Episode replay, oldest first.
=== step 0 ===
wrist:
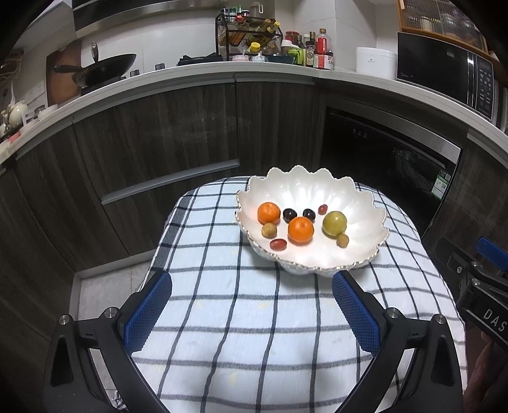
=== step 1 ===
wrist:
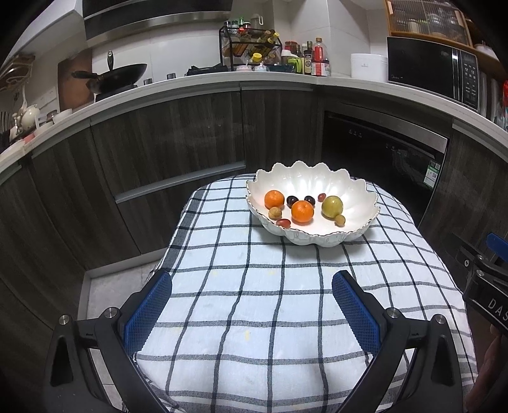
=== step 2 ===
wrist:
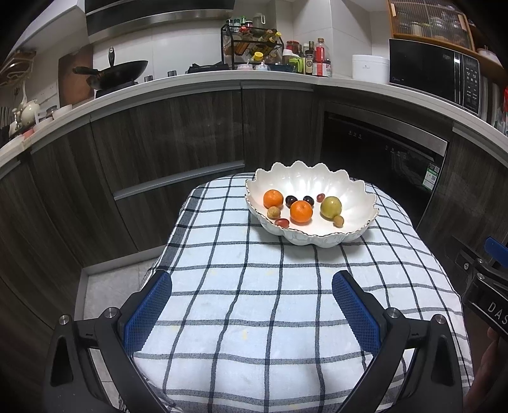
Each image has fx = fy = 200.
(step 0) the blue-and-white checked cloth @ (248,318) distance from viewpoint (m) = 0.244
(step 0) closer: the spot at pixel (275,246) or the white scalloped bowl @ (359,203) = spot at pixel (275,246)
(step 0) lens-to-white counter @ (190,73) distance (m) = 0.472
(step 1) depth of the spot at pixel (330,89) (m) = 0.694
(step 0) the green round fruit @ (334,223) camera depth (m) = 0.332
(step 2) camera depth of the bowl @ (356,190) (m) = 0.421
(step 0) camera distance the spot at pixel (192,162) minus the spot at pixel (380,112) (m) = 0.206
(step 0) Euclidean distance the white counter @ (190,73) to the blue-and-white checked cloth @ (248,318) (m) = 0.660
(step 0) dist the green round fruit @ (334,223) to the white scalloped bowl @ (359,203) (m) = 0.101
